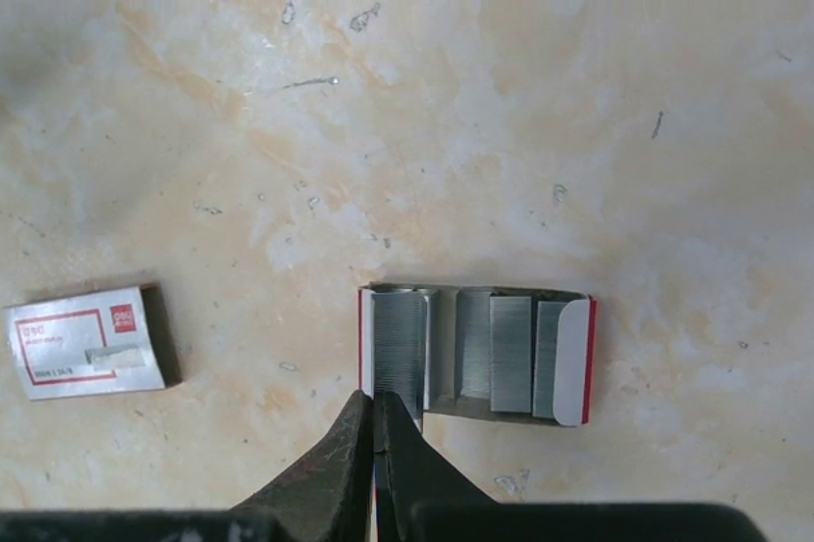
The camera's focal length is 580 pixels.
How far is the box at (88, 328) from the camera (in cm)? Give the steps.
Real size: about 3.8 cm
Endpoints: (83, 294), (99, 392)
Apparent size = sqrt((99 - 83)^2 + (392 - 294)^2) = 99 px
Depth = focal length * real size / apparent size = 580 * 3.8 / 99 = 22.3 cm
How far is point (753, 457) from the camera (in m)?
0.170
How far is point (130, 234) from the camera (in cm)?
21.5
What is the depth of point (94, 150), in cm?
21.1
